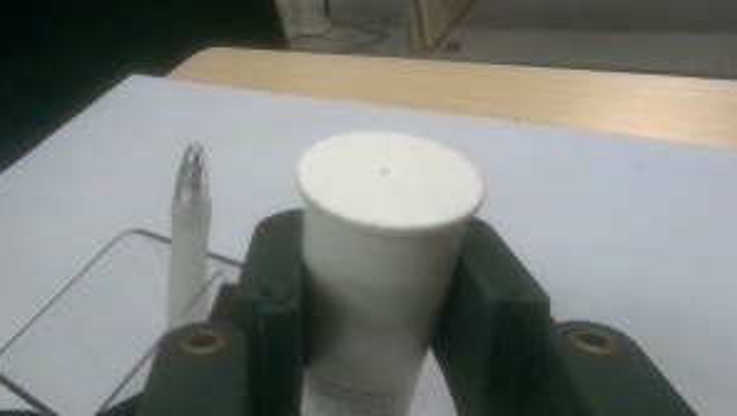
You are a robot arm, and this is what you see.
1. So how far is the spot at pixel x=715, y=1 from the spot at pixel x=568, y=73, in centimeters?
173.8 cm
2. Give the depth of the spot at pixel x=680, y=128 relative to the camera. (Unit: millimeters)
348 mm
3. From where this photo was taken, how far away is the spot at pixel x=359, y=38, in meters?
2.085 m
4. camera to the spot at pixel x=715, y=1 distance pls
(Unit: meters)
1.785 m
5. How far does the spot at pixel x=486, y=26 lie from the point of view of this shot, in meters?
1.961 m
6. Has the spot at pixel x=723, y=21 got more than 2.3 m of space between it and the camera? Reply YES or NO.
NO
